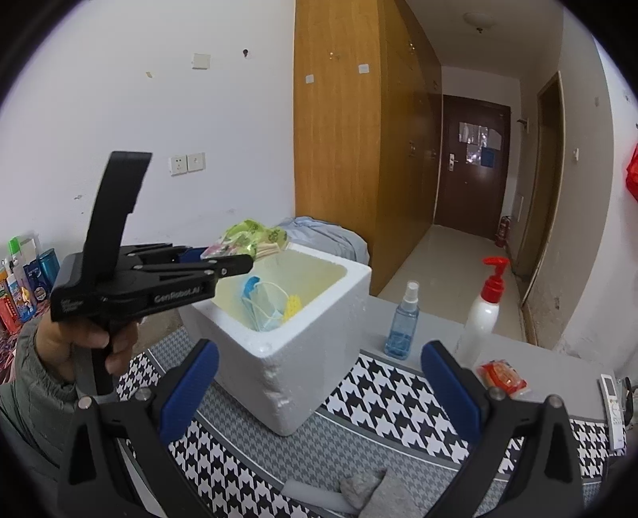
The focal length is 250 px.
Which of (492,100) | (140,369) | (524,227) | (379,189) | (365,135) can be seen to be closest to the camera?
(140,369)

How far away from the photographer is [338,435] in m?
0.247

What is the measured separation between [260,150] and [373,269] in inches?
40.16

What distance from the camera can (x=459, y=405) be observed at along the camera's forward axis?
69 mm

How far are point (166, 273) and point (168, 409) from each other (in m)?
0.109

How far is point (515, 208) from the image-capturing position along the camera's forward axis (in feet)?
7.883

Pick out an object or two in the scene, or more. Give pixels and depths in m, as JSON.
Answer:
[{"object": "white foam box", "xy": [315, 318], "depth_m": 0.204}, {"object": "black-and-white houndstooth mat", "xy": [398, 403], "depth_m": 0.285}]

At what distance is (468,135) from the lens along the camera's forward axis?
101.73 inches

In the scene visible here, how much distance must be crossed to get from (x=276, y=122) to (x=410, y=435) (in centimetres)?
154.3

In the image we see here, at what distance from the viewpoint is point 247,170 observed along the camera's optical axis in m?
1.224

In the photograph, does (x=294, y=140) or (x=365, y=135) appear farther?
(x=294, y=140)

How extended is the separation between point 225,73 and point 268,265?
3.856 feet

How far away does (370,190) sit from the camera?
1.299m

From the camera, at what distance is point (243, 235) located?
0.771 ft

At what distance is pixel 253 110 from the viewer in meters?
1.096

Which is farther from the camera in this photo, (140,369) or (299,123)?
(299,123)

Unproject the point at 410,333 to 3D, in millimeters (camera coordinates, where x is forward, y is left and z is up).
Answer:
(336, -135, -92)

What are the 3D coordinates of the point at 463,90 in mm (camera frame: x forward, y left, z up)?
(2292, -2055, 2583)
